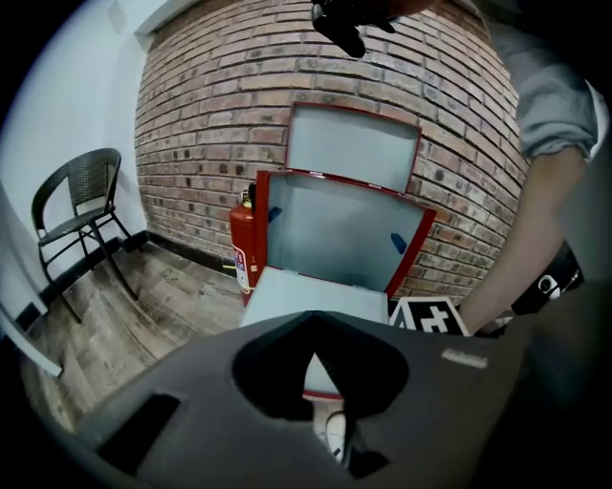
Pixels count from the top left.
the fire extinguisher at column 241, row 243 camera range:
15 in.
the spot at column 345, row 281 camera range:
21 in.
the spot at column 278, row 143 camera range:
15 in.
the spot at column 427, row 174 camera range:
13 in.
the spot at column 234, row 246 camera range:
15 in.
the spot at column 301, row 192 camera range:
16 in.
